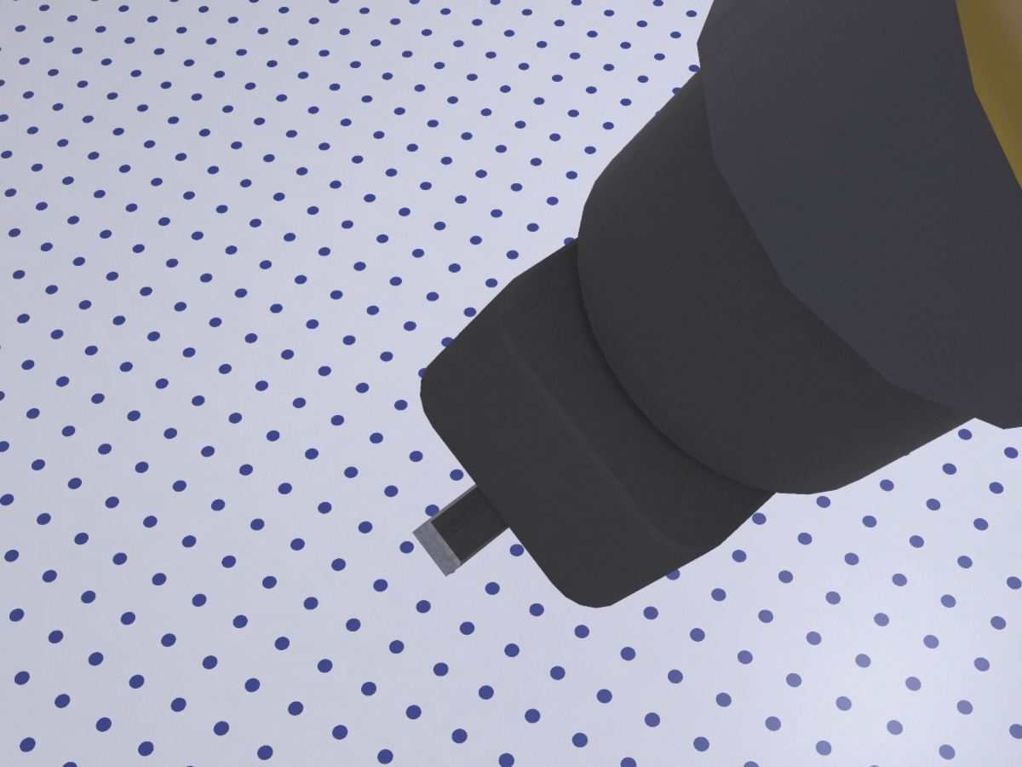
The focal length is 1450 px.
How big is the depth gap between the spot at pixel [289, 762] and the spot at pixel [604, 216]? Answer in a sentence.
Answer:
The spot at pixel [289, 762] is farther by 1.32 m.
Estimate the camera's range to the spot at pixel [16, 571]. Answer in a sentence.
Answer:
The depth is 1.68 m.
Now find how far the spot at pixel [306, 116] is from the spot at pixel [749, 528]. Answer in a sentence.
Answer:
It comes to 0.92 m.
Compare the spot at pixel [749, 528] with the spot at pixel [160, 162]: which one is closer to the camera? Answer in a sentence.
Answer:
The spot at pixel [749, 528] is nearer the lens.
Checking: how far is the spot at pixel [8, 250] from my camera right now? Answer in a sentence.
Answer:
The camera is 1.98 m from the spot at pixel [8, 250].
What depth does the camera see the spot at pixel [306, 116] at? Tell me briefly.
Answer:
2.13 m.
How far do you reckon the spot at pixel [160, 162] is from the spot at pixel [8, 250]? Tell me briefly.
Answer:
Looks like 0.25 m.
